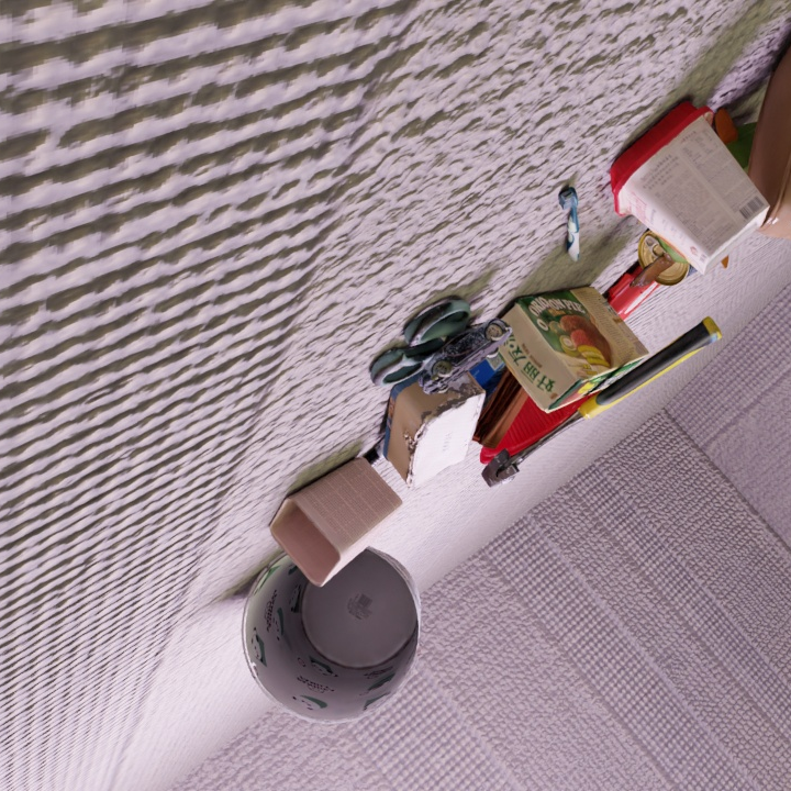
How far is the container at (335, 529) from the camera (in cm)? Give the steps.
Endpoints: (288, 556), (381, 476)
True size ≈ 13.7 cm
Size in the image = √((381 - 288)² + (556 - 476)²) = 123 px
Focal length ≈ 1010 px
Distance from the camera = focal length × true size / size in the image = 1010 × 13.7 / 123 = 112.5 cm
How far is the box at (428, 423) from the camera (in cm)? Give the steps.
Endpoints: (415, 382), (415, 486)
True size ≈ 11.3 cm
Size in the image = 486 - 382 = 104 px
Distance from the camera = focal length × true size / size in the image = 1010 × 11.3 / 104 = 109.7 cm
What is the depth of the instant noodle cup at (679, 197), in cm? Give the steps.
Endpoints: (634, 142), (729, 252)
True size ≈ 13.7 cm
Size in the image = √((729 - 634)² + (252 - 142)²) = 145 px
Distance from the camera = focal length × true size / size in the image = 1010 × 13.7 / 145 = 95.4 cm
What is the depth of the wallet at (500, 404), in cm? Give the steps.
Endpoints: (517, 381), (480, 445)
True size ≈ 8.9 cm
Size in the image = √((517 - 480)² + (445 - 381)²) = 74 px
Distance from the camera = focal length × true size / size in the image = 1010 × 8.9 / 74 = 121.5 cm
